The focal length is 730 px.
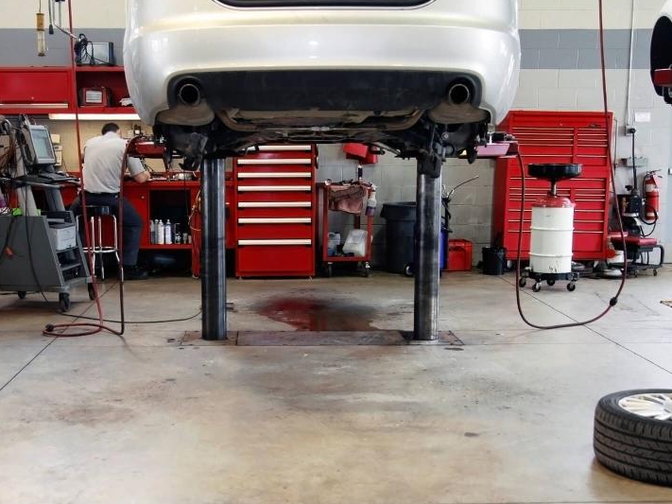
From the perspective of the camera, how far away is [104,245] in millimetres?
6755

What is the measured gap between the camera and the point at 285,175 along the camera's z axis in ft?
21.8

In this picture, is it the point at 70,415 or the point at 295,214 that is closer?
the point at 70,415

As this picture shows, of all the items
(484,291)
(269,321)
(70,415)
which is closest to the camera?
(70,415)

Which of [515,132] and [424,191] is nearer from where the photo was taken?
[424,191]

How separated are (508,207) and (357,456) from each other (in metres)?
5.32

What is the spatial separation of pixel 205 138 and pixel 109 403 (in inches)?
45.0

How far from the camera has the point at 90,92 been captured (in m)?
7.08

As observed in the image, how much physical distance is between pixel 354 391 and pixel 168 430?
853mm

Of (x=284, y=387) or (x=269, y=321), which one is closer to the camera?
(x=284, y=387)

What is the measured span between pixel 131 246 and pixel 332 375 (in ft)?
12.2

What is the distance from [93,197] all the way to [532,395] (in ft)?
15.4

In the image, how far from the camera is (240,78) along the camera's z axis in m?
2.21

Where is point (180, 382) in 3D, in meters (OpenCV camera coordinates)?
(-0.68, 0.57, 3.20)

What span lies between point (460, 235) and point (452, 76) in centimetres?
573

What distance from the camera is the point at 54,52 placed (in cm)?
740

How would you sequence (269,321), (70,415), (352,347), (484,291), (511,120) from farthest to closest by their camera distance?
1. (511,120)
2. (484,291)
3. (269,321)
4. (352,347)
5. (70,415)

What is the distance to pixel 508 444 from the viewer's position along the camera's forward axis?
247 cm

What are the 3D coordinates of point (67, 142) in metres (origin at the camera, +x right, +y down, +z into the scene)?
(-2.76, -1.13, 7.45)

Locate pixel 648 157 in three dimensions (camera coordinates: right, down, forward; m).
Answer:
(3.32, -1.00, 7.89)

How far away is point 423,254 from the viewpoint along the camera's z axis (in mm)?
3947

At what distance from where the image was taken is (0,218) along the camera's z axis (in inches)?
193

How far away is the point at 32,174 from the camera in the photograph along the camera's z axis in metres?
4.93
